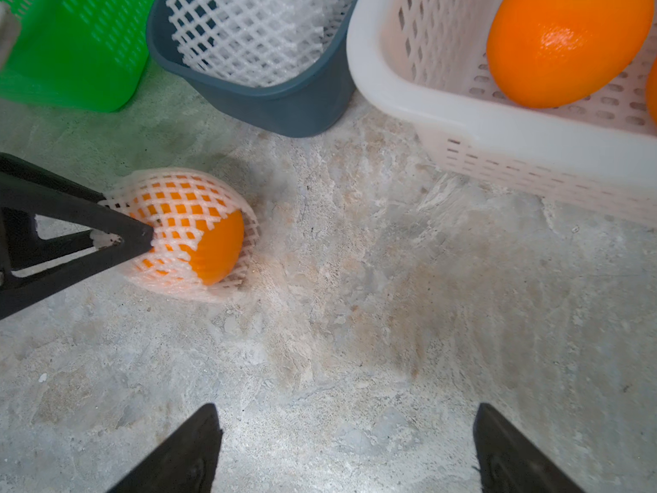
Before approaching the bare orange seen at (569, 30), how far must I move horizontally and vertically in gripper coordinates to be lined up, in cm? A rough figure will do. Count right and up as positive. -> 11, 12
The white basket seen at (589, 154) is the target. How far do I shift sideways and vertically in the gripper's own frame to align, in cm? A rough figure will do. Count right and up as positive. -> 8, 7
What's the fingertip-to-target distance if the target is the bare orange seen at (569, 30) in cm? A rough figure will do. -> 20
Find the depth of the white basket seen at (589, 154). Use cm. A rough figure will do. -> 9
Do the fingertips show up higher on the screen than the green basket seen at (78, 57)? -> no
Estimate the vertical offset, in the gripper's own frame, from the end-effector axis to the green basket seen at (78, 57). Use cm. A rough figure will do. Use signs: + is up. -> 12
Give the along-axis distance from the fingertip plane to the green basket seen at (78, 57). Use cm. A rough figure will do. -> 23
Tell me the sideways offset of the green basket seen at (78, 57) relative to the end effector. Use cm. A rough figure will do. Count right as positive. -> -23
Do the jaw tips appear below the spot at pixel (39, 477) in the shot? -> no
